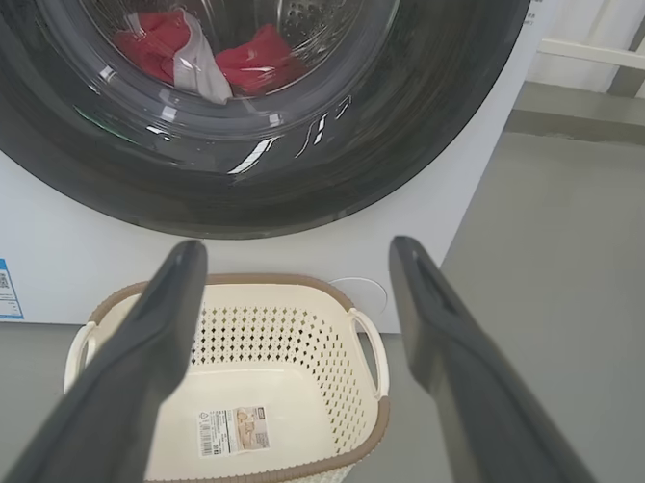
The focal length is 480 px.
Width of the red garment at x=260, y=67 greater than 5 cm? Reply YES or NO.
YES

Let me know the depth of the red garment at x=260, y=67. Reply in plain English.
Relative to the camera, the red garment at x=260, y=67 sits at a depth of 49.2 cm.

